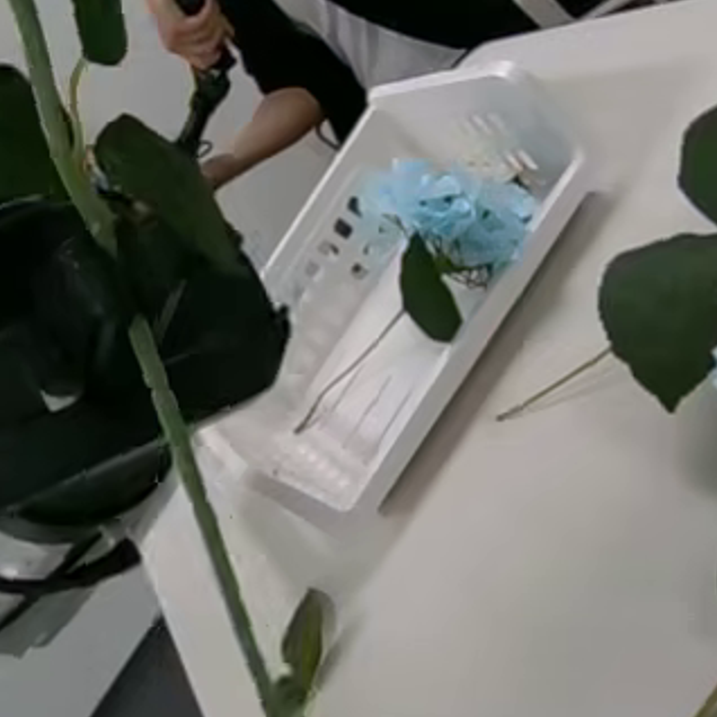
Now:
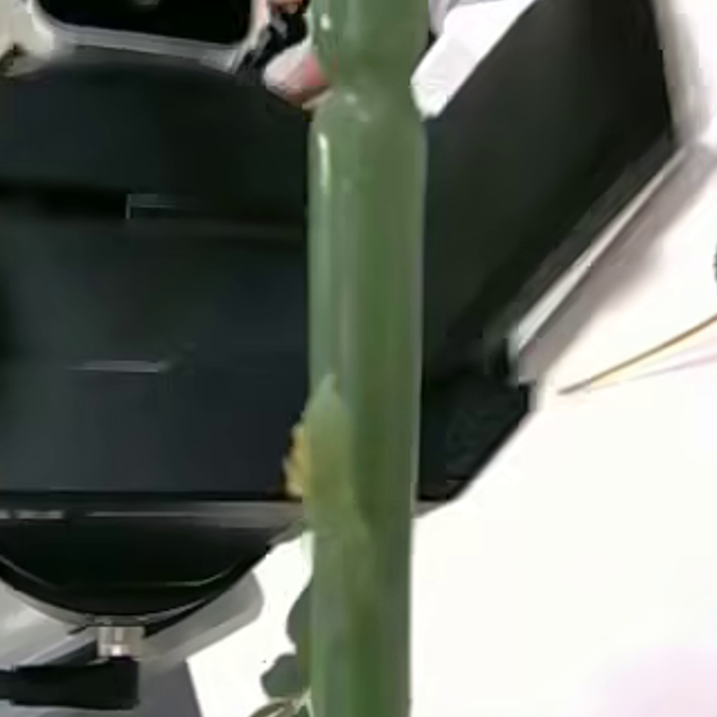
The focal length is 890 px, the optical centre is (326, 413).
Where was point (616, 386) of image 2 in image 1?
[542, 409]
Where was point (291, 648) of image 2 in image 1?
[288, 670]
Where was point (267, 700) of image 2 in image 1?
out of view
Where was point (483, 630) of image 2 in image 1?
[449, 631]
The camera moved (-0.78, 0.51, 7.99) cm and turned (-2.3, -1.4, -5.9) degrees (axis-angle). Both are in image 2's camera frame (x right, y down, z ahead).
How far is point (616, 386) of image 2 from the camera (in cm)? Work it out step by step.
Same point in image 1: (542, 409)
Lens distortion: small
Without the rotation = (542, 409) rotated by (2.3, 1.4, 5.9) degrees = (566, 397)
Parallax in x = 566 - 616 = -50 px
Pixels from centre = 566 - 326 = 240 px
Depth = (focal length · move right - pixels from centre · move ahead) / parallax = (890 · (-0.78) - 240 · 7.99) / (-50) = (-694.2 - 1917.6) / (-50) = -2611.8 / (-50) = 52.2 cm
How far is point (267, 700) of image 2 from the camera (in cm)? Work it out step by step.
Same point in image 1: out of view, so can't triangulate
Depth ≈ 59.9 cm
